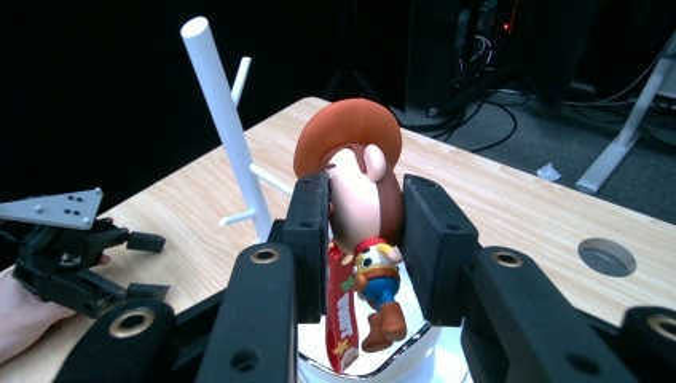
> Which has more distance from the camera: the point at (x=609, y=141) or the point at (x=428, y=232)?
The point at (x=609, y=141)
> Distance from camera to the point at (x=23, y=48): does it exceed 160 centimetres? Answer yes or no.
No
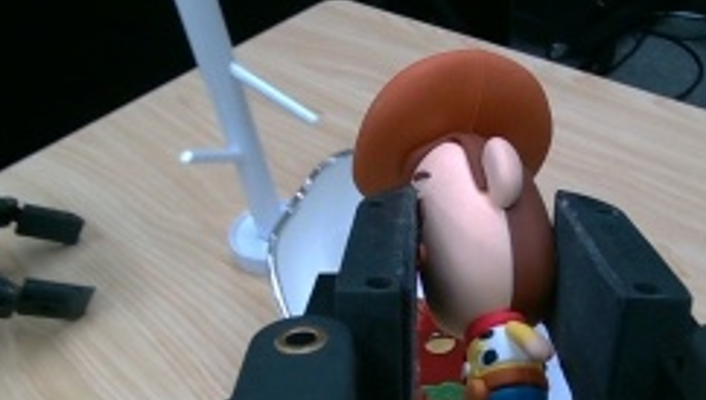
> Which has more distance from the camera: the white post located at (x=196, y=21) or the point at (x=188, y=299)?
The point at (x=188, y=299)
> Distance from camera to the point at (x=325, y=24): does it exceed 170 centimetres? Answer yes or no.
No
